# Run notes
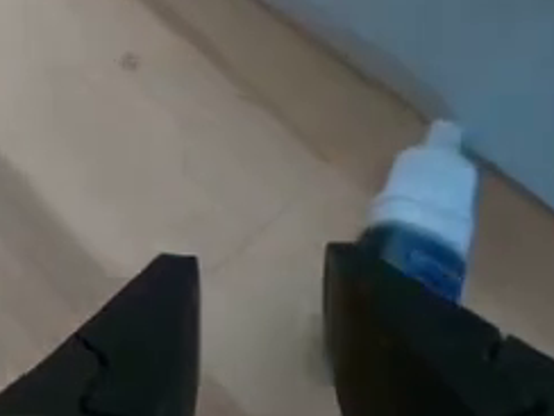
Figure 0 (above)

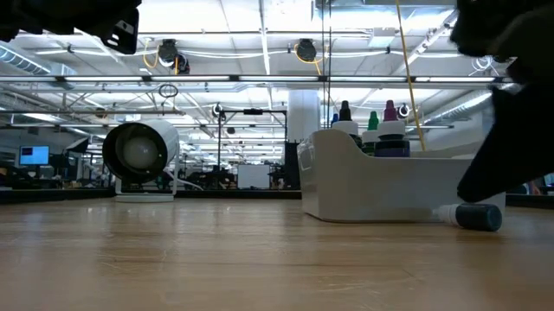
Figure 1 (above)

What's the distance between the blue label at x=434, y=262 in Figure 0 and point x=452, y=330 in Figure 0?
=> 4.6 cm.
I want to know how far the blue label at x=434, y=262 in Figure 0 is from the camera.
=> 12.5 cm.
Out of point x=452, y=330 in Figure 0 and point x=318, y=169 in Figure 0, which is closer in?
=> Point x=452, y=330 in Figure 0.
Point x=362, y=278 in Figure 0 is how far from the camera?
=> 9.4 cm.
